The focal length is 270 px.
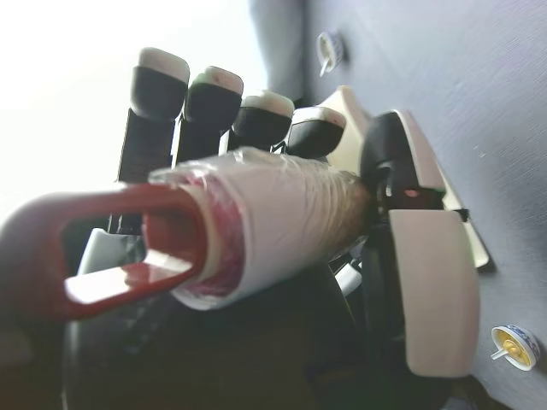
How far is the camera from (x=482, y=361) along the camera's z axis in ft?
1.073

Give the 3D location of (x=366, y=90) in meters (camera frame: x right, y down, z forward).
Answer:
(0.106, -0.151, 0.312)

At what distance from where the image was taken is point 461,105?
198 mm

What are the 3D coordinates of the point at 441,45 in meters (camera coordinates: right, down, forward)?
(0.123, -0.129, 0.193)

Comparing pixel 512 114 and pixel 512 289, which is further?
pixel 512 289

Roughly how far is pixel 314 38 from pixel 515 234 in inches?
13.27

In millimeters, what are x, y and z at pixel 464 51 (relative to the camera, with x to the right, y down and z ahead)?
(130, -115, 177)

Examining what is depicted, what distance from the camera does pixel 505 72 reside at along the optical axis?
15.7 centimetres

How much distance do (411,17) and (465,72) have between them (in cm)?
6.7

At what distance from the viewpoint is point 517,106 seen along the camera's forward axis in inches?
6.24

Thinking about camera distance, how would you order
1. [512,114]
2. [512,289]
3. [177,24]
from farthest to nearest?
[177,24]
[512,289]
[512,114]

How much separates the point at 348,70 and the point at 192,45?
21.0cm

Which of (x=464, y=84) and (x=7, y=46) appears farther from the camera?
(x=7, y=46)

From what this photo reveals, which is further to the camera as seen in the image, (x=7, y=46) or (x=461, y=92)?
(x=7, y=46)

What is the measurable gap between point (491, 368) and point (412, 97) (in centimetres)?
33.6

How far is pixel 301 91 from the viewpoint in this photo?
1.657 ft

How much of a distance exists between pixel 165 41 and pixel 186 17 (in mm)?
41

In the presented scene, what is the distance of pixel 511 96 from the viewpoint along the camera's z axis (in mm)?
159

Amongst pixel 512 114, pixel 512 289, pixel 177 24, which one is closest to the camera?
pixel 512 114

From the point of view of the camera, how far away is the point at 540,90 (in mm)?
143

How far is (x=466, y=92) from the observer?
189 millimetres

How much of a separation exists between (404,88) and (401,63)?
0.022 m

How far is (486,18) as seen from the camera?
15.4 cm
